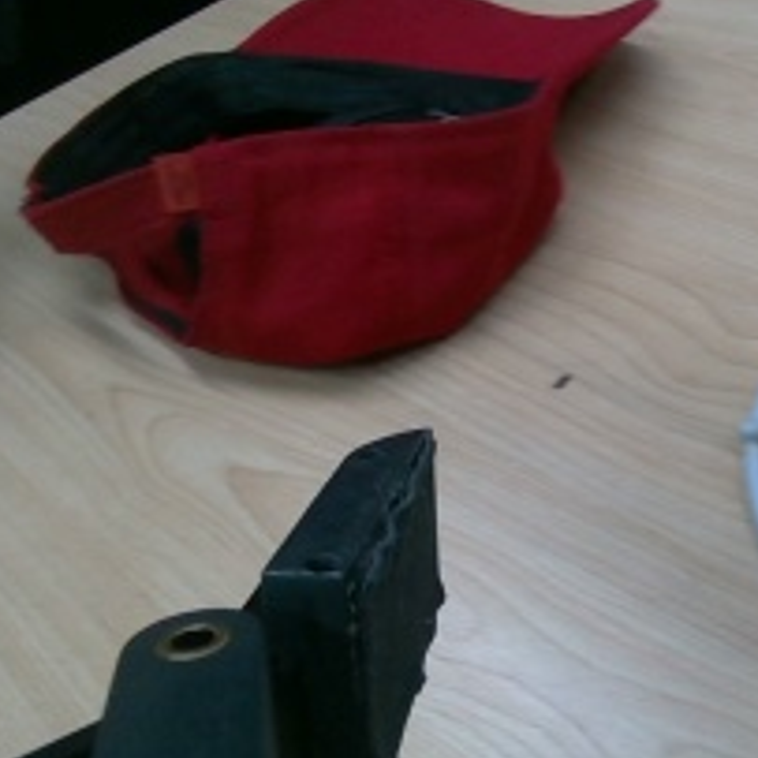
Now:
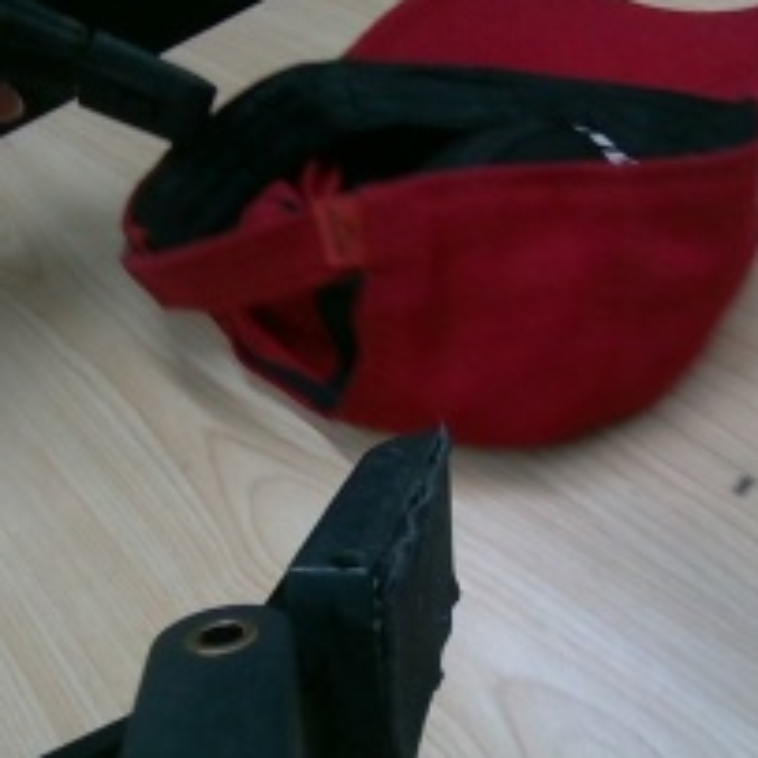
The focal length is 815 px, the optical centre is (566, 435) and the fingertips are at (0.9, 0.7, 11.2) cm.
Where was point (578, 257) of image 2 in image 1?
[375, 202]
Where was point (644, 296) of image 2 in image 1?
[433, 234]
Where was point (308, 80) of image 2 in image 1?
[203, 68]
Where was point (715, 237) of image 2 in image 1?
[487, 183]
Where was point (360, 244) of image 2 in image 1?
[194, 194]
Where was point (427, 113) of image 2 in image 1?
[307, 99]
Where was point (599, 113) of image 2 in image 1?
[456, 100]
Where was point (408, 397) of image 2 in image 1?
[239, 323]
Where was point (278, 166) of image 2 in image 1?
[180, 140]
